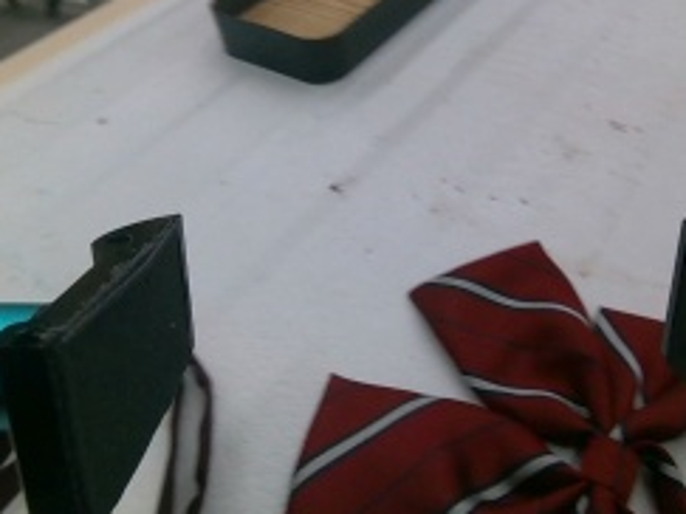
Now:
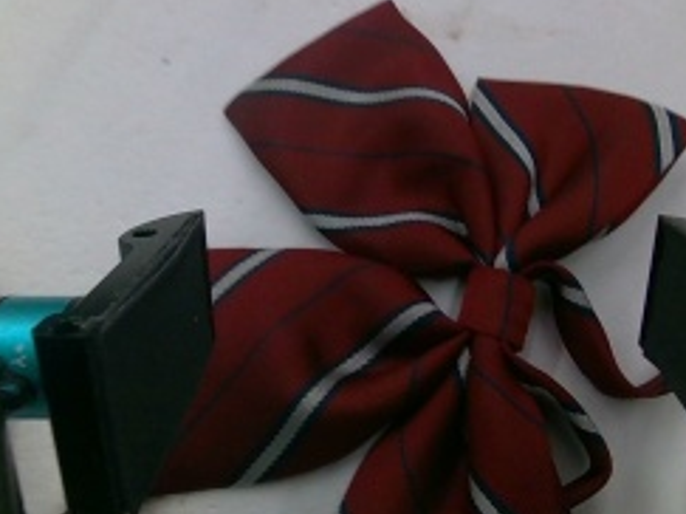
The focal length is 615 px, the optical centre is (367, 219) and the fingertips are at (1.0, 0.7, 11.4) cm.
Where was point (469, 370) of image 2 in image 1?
[586, 511]
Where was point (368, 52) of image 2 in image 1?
[520, 273]
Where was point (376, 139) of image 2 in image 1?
[522, 334]
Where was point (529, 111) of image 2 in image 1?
[638, 336]
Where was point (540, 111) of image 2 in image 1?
[646, 337]
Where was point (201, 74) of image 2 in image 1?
[394, 265]
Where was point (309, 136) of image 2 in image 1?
[472, 322]
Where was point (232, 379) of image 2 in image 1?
[395, 485]
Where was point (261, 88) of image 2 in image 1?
[440, 282]
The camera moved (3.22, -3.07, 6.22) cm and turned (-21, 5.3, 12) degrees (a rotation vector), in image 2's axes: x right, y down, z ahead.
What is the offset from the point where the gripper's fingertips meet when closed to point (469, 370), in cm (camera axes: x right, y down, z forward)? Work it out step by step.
In image 1: (586, 511)
Lens distortion: small
With the camera's turn undone = (586, 511) rotated by (21, -5.3, -12) degrees = (536, 224)
Parallax in y = 224 − 370 = -146 px
Pixels from centre = 224 − 219 = 5 px
Depth = (focal length × move down − pixels from centre × move ahead) ÷ parallax = (615 × (-3.07) − 5 × 6.22) ÷ (-146) = (-1888.05 − 31.1) ÷ (-146) = -1919.15 ÷ (-146) = 13.1 cm
Right of the camera = (x − centre x) × depth ÷ focal length = (469 − 367) × 13.1 ÷ 615 = 2.2 cm
Down from the camera = (y − centre y) × depth ÷ focal length = (370 − 219) × 13.1 ÷ 615 = 3.2 cm
Offset = (right, down, depth) − fingertips = (2.2, 3.2, 13.1) − (1.0, 0.7, 11.4) = (1.2, 2.5, 1.7) cm
If I closed now, would that point be between the fingertips? no
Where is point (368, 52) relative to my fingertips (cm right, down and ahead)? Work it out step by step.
In image 1: (520, 273)
Lens distortion: small
With the camera's turn undone = (520, 273) rotated by (21, -5.3, -12) degrees = (450, 17)
Parallax in x = 450 − 368 = 82 px
Pixels from centre = 450 − 367 = 83 px
Depth = (focal length × move right − pixels from centre × move ahead) ÷ parallax = (615 × 3.22 − 83 × 6.22) ÷ 82 = (1980.3 − 516.26) ÷ 82 = 1464.04 ÷ 82 = 17.9 cm
Right of the camera = (x − centre x) × depth ÷ focal length = (368 − 367) × 17.9 ÷ 615 = 0.0 cm
Down from the camera = (y − centre y) × depth ÷ focal length = (52 − 219) × 17.9 ÷ 615 = -4.9 cm
Offset = (right, down, depth) − fingertips = (0.0, -4.9, 17.9) − (1.0, 0.7, 11.4) = (-1.0, -5.6, 6.5) cm
If I closed now, would that point be between the fingertips? no
